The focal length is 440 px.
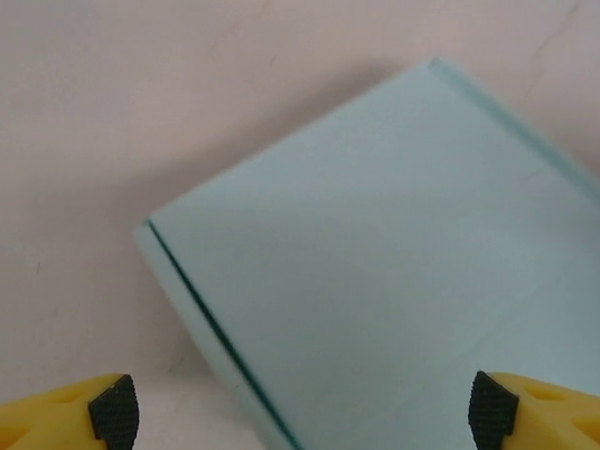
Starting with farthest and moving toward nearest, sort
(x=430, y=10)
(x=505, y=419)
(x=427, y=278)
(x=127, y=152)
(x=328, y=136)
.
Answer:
(x=430, y=10)
(x=127, y=152)
(x=328, y=136)
(x=427, y=278)
(x=505, y=419)

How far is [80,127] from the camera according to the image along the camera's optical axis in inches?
7.94

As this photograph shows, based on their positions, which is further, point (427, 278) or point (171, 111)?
point (171, 111)

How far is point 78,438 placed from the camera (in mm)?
71

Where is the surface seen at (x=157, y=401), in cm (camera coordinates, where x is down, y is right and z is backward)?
(7.2, -5.8, -17.7)

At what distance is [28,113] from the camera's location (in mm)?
199

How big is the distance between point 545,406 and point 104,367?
16.2 cm

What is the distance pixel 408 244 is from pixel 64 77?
0.175m

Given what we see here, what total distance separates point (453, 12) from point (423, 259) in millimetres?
180

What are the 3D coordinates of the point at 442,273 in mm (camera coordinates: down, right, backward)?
(18, 51, -159)

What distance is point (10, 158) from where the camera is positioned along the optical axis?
0.192m

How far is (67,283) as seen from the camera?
0.183 metres

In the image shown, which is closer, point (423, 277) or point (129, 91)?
point (423, 277)

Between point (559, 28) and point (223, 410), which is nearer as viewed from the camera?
point (223, 410)

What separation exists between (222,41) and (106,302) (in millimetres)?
141

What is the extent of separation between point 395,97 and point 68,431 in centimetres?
16.6

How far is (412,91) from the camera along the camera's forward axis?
0.188 metres

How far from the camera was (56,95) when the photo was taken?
0.204 meters

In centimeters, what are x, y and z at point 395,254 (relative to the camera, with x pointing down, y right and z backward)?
(1.1, 3.5, -15.9)

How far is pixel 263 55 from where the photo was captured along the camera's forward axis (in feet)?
0.757

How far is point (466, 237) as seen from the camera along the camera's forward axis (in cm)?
16.5

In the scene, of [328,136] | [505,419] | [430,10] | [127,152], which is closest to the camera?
[505,419]

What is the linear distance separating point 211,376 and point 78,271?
72 mm
